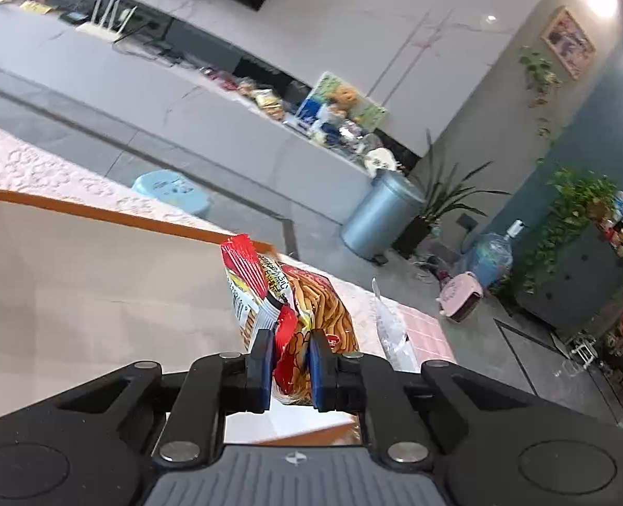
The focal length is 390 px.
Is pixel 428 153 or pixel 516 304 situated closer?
pixel 428 153

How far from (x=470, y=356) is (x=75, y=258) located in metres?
1.816

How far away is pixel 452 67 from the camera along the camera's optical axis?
5.838 ft

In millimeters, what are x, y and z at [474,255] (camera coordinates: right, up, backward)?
(1089, -21, -2438)

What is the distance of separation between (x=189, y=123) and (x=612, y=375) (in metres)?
5.261

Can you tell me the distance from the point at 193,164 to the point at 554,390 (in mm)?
2567

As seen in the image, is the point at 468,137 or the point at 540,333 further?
the point at 540,333

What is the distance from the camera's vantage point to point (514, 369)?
6.487 feet

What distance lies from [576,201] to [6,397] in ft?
9.621

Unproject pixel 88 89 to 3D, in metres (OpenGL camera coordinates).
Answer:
(-0.958, 0.707, -1.370)

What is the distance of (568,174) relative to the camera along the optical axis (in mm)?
2154

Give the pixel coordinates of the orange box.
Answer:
(112, 214)

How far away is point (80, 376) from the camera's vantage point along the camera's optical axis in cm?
29.2

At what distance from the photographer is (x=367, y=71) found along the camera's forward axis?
176.1cm

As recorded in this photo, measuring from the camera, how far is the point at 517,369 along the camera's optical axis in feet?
6.552

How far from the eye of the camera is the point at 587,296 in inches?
106.62

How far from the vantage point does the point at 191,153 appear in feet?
5.350

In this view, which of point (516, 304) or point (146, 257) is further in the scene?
point (516, 304)
